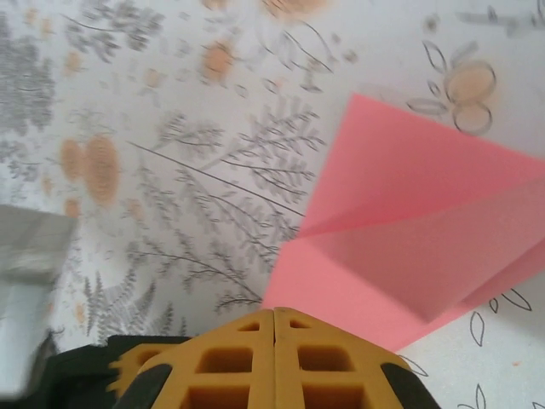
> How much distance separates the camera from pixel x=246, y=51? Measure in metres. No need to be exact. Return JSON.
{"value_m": 0.14}
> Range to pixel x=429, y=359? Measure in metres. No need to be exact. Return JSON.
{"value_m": 0.11}
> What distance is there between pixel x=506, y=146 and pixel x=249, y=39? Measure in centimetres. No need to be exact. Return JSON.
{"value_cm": 10}
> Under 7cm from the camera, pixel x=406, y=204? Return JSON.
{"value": false}
